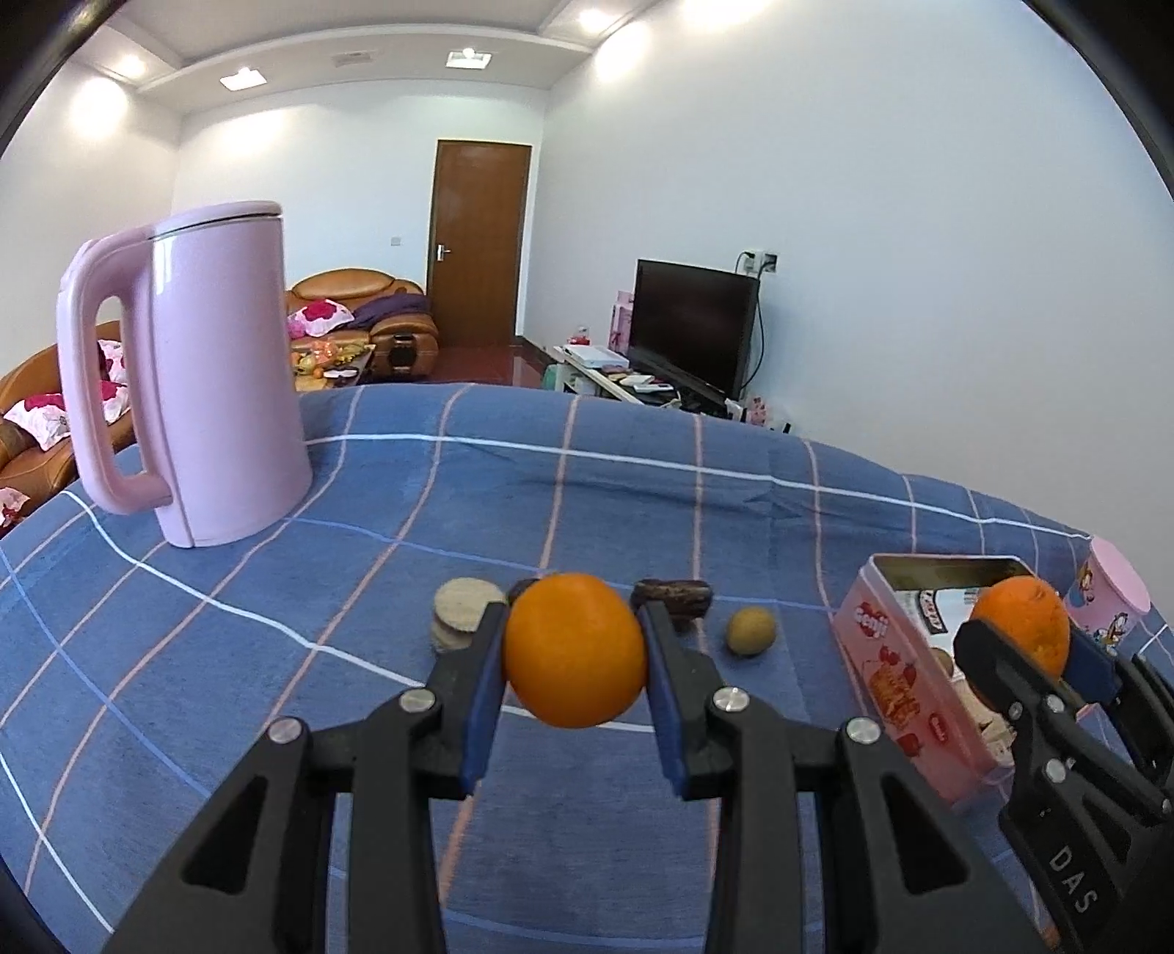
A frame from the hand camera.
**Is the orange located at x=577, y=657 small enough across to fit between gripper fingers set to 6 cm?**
yep

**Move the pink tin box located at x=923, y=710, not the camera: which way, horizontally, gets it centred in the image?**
left

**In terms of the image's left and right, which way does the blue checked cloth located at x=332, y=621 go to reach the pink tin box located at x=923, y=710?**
right

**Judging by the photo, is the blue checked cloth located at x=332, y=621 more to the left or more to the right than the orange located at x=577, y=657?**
left

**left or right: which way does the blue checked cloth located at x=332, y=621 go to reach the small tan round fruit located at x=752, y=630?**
right

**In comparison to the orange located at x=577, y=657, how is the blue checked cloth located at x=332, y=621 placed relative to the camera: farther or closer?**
farther

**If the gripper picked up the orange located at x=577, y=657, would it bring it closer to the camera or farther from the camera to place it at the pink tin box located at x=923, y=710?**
farther

